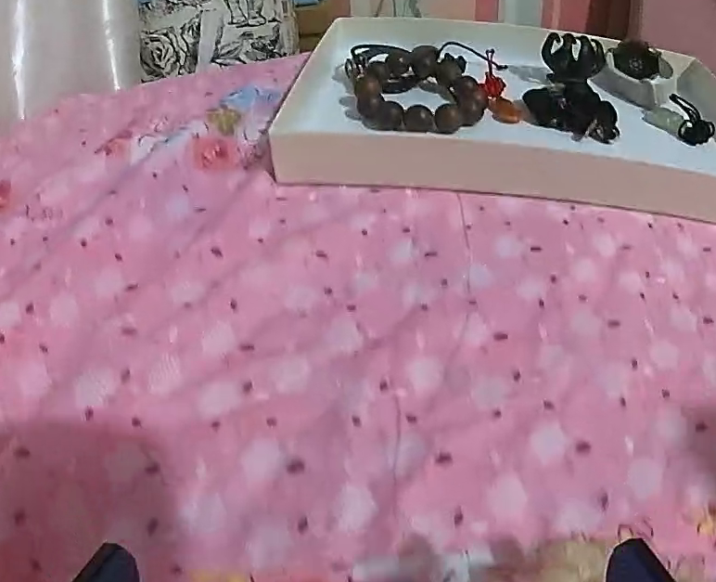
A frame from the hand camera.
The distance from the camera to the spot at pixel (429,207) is 30.1 cm.
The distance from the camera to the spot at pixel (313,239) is 28.3 cm.
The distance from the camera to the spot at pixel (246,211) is 29.9 cm.
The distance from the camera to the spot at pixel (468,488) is 17.9 cm.
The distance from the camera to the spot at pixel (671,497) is 16.9 cm.
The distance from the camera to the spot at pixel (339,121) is 37.9 cm.
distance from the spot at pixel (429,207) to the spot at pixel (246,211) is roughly 9.6 cm
